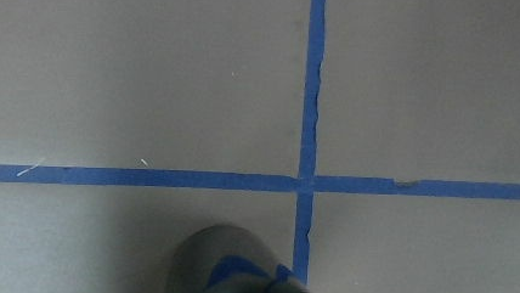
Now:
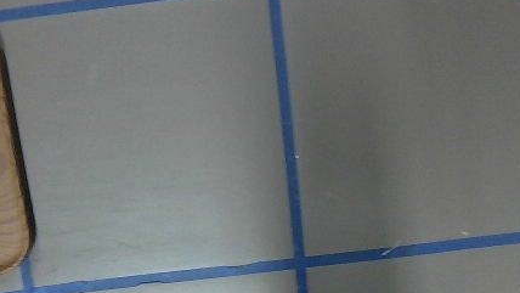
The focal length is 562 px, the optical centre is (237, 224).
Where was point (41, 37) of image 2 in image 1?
out of view
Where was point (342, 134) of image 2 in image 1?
out of view
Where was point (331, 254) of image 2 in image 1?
out of view
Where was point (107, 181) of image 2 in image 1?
out of view
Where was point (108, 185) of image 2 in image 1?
out of view
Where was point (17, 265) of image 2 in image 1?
out of view
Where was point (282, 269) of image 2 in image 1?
out of view
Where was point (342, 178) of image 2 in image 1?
out of view
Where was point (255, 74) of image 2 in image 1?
out of view
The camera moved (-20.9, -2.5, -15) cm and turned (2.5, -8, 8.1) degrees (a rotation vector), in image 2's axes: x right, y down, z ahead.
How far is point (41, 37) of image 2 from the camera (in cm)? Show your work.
In image 1: out of view, so can't triangulate
Estimated depth ≈ 47.8 cm
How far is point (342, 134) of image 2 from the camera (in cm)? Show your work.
In image 1: out of view, so can't triangulate
Estimated depth ≈ 48.1 cm
